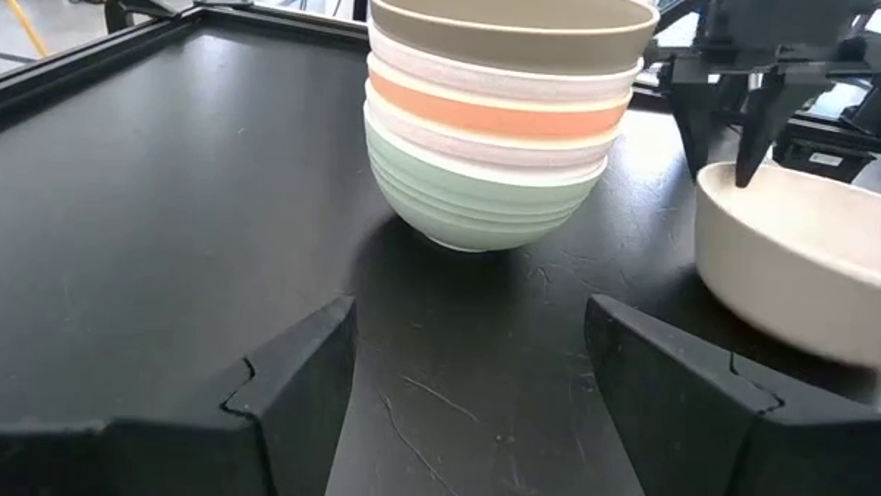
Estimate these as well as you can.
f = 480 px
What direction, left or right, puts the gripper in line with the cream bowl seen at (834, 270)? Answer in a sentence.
In the photo, the cream bowl seen at (834, 270) is found to the right of the gripper.
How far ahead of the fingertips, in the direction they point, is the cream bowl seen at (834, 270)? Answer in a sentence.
To be level with the cream bowl seen at (834, 270), the gripper must still advance 110 millimetres.
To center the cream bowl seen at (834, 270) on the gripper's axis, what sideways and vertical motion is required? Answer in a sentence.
The gripper should go 183 millimetres to the right and 36 millimetres down.
